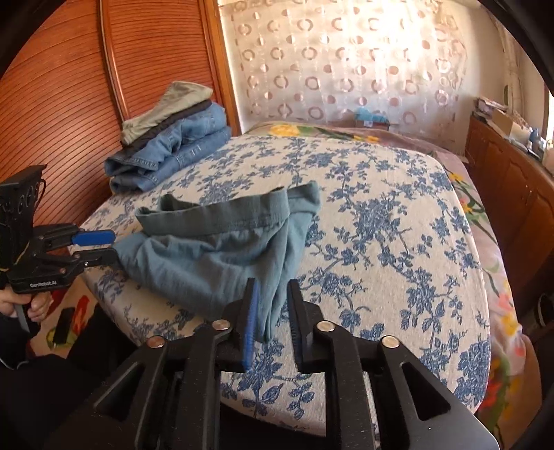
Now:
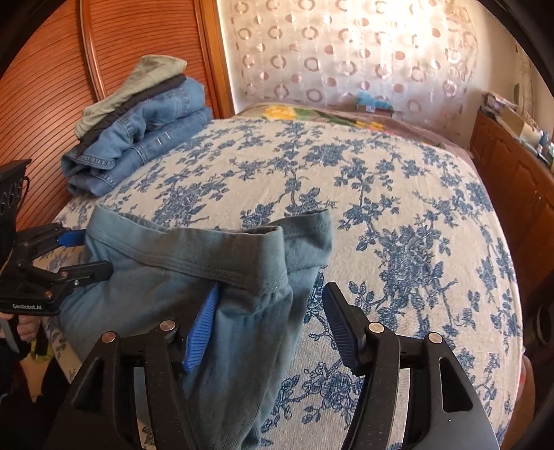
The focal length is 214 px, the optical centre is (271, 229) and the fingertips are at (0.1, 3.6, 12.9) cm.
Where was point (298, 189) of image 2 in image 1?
[300, 181]
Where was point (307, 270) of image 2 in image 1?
[304, 214]
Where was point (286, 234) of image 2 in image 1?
[294, 195]
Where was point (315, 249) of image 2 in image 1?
[310, 204]
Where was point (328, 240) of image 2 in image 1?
[317, 198]
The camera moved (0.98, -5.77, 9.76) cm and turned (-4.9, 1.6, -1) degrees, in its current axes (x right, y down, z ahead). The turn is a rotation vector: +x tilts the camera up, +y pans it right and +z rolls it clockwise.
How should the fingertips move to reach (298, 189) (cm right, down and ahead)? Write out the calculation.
Same point in image 1: (300, 181)
Lens distortion: small
With the camera's turn undone = (300, 181) rotated by (4.9, -1.6, 1) degrees = (296, 162)
Parallax in y = 162 − 189 = -27 px
Pixels from centre = 162 − 229 = -67 px
Depth = (focal length × move down − pixels from centre × move ahead) ÷ parallax = (214 × (-5.77) − (-67) × 9.76) ÷ (-27) = (-1234.78 − (-653.92)) ÷ (-27) = -580.86 ÷ (-27) = 21.5 cm
Right of the camera ≈ 2.8 cm
Down from the camera ≈ -4.1 cm
Offset = (right, down, depth) − fingertips = (2.8, -4.1, 21.5) − (0.1, 3.6, 12.9) = (2.7, -7.7, 8.6) cm
Between the fingers? no
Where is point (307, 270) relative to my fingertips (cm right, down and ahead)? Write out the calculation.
Same point in image 1: (304, 214)
Lens distortion: small
With the camera's turn undone = (304, 214) rotated by (4.9, -1.6, 1) degrees = (299, 196)
Parallax in y = 196 − 270 = -74 px
Pixels from centre = 196 − 229 = -33 px
Depth = (focal length × move down − pixels from centre × move ahead) ÷ parallax = (214 × (-5.77) − (-33) × 9.76) ÷ (-74) = (-1234.78 − (-322.08)) ÷ (-74) = -912.7 ÷ (-74) = 12.3 cm
Right of the camera = (x − centre x) × depth ÷ focal length = (307 − 271) × 12.3 ÷ 214 = 2.1 cm
Down from the camera = (y − centre y) × depth ÷ focal length = (270 − 229) × 12.3 ÷ 214 = 2.4 cm
Offset = (right, down, depth) − fingertips = (2.1, 2.4, 12.3) − (0.1, 3.6, 12.9) = (2.0, -1.2, -0.6) cm
Between the fingers? maybe
